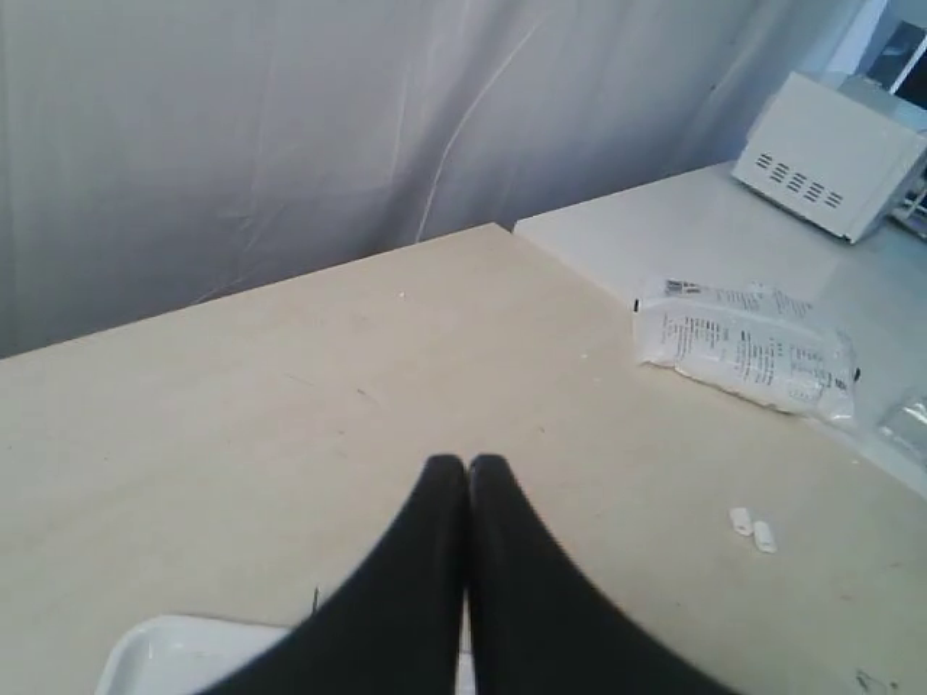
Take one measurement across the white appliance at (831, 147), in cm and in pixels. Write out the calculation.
Real span ≈ 32.8 cm
Edges: (762, 110), (909, 190)
Apparent span = √((909 − 762)² + (190 − 110)²) = 167 px
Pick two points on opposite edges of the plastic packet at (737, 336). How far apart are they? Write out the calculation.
Real span ≈ 28.9 cm
Edges: (636, 300), (858, 379)
Apparent span = √((858 − 636)² + (379 − 300)²) = 236 px
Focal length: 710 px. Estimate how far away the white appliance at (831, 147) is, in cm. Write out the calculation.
Depth = focal length × real span / apparent span = 710 × 32.8 / 167 = 139.4 cm
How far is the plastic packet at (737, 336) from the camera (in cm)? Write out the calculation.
Depth = focal length × real span / apparent span = 710 × 28.9 / 236 = 86.9 cm
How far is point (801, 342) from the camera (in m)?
0.921
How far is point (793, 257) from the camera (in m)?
1.349
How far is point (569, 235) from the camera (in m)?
1.087
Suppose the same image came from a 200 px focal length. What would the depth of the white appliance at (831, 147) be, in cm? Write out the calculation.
Depth = focal length × real span / apparent span = 200 × 32.8 / 167 = 39.3 cm
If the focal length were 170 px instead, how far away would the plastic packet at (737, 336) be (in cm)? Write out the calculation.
Depth = focal length × real span / apparent span = 170 × 28.9 / 236 = 20.8 cm
